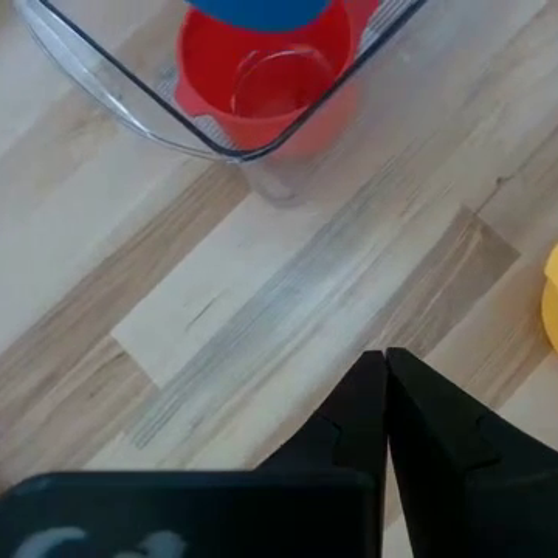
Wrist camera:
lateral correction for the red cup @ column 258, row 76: left
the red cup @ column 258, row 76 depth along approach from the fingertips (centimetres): 22
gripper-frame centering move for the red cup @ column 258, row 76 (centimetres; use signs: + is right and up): [-6, 7]
